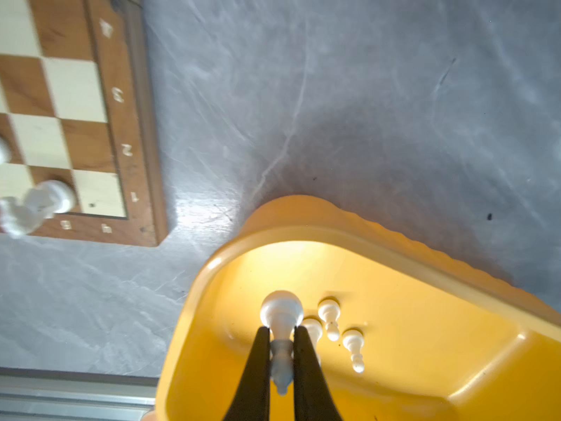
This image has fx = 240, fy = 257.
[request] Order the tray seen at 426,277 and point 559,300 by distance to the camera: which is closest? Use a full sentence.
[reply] Of the tray seen at 426,277 and point 559,300, the lower depth value goes to the tray seen at 426,277.
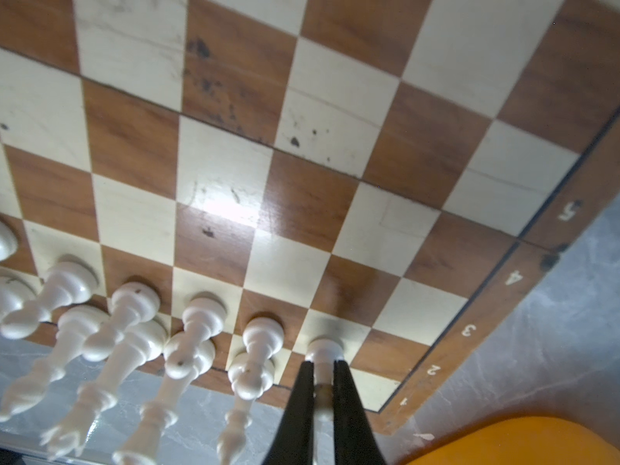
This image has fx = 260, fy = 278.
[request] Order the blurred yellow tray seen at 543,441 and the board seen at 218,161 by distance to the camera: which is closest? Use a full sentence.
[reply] Of the blurred yellow tray seen at 543,441 and the board seen at 218,161, the lower depth value goes to the board.
